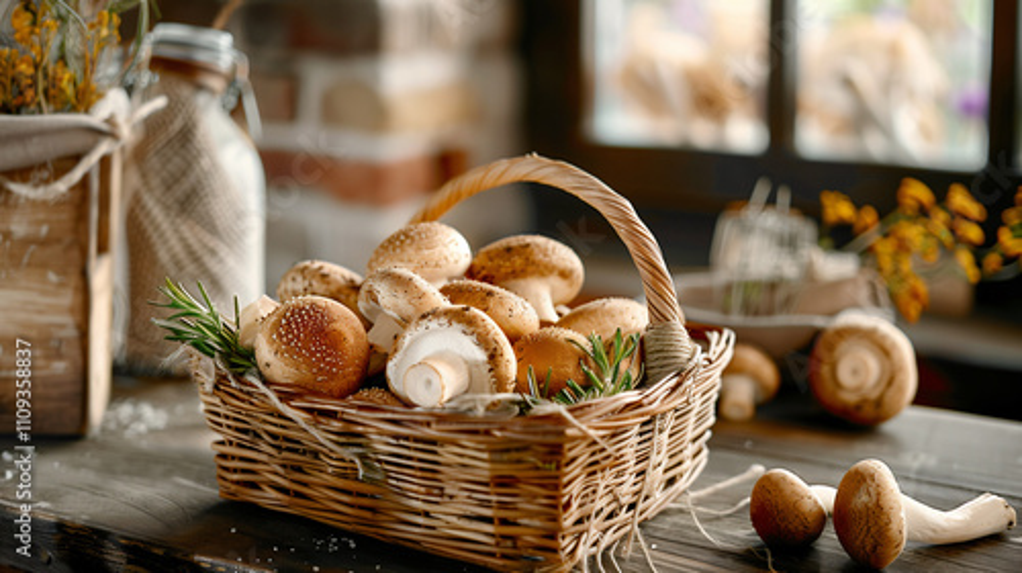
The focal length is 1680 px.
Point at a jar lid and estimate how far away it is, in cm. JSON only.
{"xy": [195, 46], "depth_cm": 111.6}
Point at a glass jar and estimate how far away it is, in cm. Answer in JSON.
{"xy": [195, 183], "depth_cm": 111.3}
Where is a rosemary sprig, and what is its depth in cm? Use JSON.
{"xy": [595, 377], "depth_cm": 84.4}
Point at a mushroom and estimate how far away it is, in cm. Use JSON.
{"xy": [450, 357], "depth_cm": 83.4}
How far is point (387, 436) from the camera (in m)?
0.83
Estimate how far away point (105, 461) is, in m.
0.99
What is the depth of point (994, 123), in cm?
142.0
